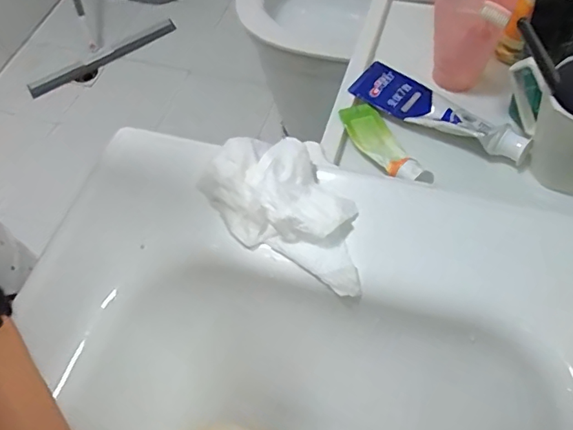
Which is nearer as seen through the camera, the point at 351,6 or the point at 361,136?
the point at 361,136

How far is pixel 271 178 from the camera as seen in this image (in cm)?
34.3

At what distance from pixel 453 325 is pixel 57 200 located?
5.194 feet

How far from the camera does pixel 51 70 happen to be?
1641 mm

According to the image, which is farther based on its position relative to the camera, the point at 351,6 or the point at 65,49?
the point at 65,49

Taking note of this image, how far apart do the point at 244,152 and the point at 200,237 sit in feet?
0.230

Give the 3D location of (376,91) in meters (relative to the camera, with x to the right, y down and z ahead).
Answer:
(0.097, -0.133, 0.543)

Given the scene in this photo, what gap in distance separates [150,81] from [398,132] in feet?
4.494

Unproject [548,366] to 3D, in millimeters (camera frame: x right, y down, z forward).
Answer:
(159, 92, 299)

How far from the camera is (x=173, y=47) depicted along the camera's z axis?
177.0cm

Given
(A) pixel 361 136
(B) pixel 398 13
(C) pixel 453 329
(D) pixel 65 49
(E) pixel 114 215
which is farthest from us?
(D) pixel 65 49

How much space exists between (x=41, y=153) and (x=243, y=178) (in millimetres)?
1496

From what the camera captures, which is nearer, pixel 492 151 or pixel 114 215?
pixel 114 215

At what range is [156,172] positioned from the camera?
0.399 m

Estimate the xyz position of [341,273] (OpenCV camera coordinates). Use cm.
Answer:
(3.7, 4.0, 34.4)

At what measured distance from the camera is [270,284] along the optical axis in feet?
1.221

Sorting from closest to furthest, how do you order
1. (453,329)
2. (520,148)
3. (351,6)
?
(453,329), (520,148), (351,6)

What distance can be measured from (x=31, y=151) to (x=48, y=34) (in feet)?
1.172

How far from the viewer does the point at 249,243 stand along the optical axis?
1.197 ft

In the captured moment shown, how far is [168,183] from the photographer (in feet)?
1.299

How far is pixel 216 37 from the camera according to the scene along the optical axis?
1.772 metres

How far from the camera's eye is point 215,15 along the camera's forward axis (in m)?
1.768

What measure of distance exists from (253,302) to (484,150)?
0.273 metres
